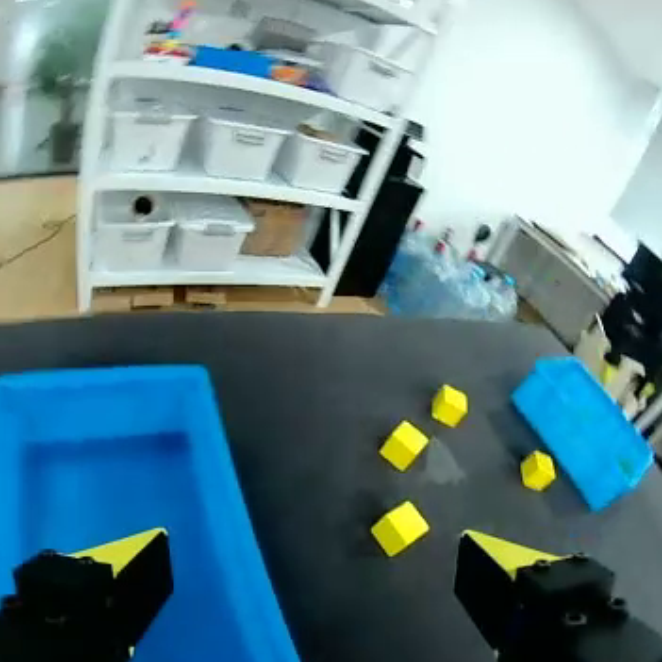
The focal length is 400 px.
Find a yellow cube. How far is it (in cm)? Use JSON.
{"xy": [400, 525], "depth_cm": 30.6}
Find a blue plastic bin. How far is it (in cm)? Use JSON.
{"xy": [581, 425], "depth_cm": 43.9}
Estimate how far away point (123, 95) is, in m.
1.191
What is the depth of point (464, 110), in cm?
171.8
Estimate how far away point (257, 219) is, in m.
1.599
